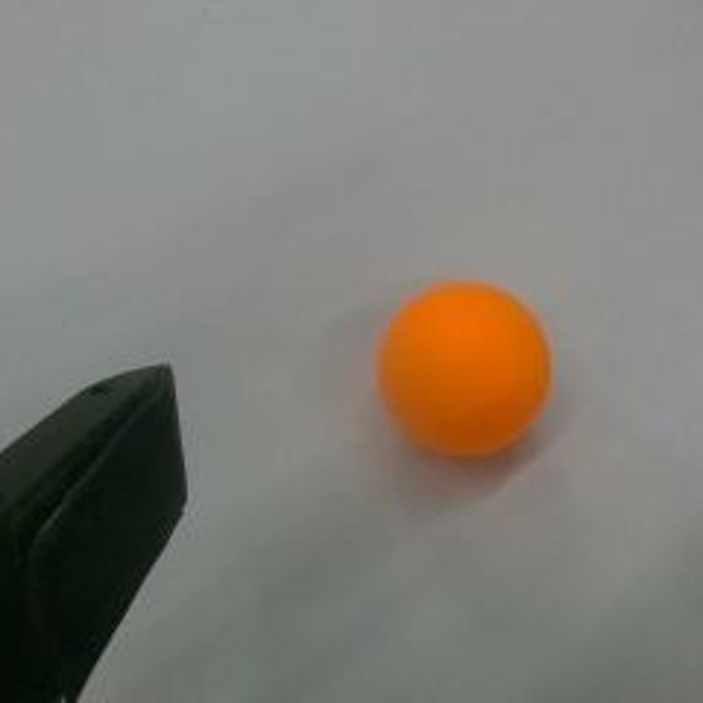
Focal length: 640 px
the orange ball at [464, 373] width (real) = 37 millimeters
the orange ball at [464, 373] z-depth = 133 millimeters
